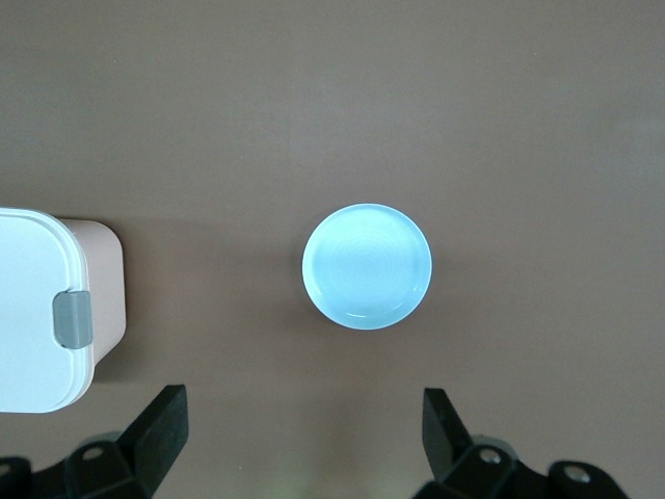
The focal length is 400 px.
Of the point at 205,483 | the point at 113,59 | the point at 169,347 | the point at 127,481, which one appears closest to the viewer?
the point at 127,481

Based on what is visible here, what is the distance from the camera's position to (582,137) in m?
0.558

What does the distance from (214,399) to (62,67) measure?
0.526 meters

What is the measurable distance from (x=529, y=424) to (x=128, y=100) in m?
0.773

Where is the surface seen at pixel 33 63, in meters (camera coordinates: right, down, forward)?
(-0.411, -0.256, 0.544)

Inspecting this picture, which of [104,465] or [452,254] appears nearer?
[104,465]

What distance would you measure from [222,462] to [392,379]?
309 mm

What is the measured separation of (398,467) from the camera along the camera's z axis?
0.651 meters

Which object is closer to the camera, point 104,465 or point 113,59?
point 104,465

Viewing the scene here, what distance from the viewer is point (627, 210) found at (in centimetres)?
57.5

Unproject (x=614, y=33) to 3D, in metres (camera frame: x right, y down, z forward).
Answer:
(0.375, -0.291, 0.534)

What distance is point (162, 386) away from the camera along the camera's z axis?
62.8 centimetres

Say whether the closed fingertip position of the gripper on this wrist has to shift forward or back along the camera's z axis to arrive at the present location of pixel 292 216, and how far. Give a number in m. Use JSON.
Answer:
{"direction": "forward", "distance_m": 0.416}

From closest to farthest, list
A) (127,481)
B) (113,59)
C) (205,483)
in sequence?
1. (127,481)
2. (113,59)
3. (205,483)

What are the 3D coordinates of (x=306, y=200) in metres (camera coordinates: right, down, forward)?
(-0.041, -0.073, 0.576)

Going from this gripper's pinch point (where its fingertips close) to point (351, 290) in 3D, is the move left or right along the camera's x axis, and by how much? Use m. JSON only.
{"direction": "right", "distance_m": 0.036}

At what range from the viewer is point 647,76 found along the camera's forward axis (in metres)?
0.543

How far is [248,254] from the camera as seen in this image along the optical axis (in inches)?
23.24

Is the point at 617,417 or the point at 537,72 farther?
the point at 617,417

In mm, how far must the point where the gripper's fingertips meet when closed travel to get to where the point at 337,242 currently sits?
424

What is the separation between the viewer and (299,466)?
651mm

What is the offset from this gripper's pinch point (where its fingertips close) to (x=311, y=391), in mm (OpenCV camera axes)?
(-26, 160, 464)

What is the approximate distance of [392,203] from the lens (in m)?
0.576

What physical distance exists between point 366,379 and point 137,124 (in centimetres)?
50.2

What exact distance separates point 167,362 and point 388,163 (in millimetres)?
449

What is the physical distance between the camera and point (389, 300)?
1.965 feet

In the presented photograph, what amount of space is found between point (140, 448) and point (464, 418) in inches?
24.35
